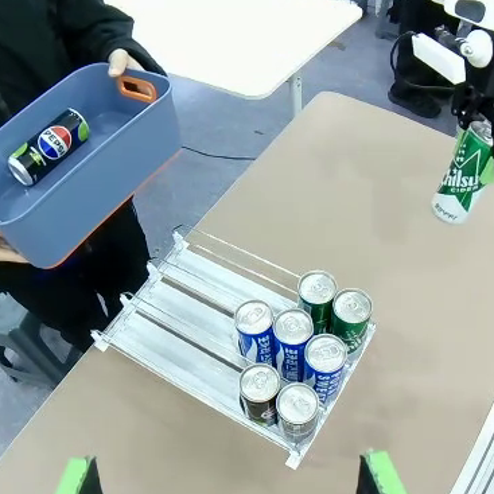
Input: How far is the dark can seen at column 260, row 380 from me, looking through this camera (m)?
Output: About 0.592 meters.
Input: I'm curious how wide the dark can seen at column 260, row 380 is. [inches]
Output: About 1.8 inches.
